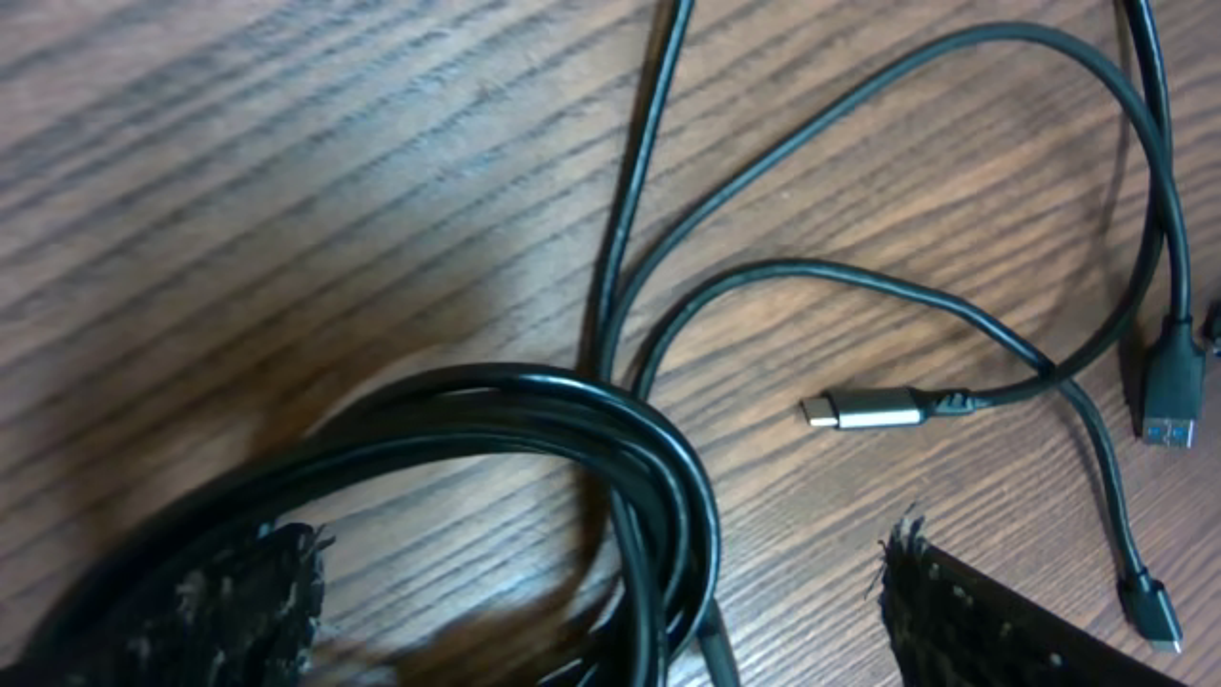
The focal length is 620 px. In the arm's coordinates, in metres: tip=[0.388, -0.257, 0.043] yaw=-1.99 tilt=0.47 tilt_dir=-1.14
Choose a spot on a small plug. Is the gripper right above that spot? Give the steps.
Small plug: pixel (1172, 403)
Where the gripper would land: (539, 467)
Error right in the picture ≈ 0.202 m
Error up in the picture ≈ 0.006 m
Picture right, in the arm's axes = (cos(yaw), sin(yaw)) = (cos(-1.99), sin(-1.99)) = (-0.407, -0.913)
Picture up, in the arm's axes = (-sin(yaw), cos(yaw)) = (0.913, -0.407)
Move = error right × picture right + error up × picture up = 0.202 × (-0.407, -0.913) + 0.006 × (0.913, -0.407) = (-0.077, -0.187) m
New position = tip + move = (0.388, -0.257) + (-0.077, -0.187) = (0.311, -0.444) m
Length of the move = √((-0.077)² + (-0.187)²) = 0.202 m
Lined up (within 0.02 m)? 0.202 ≥ 0.02, so no
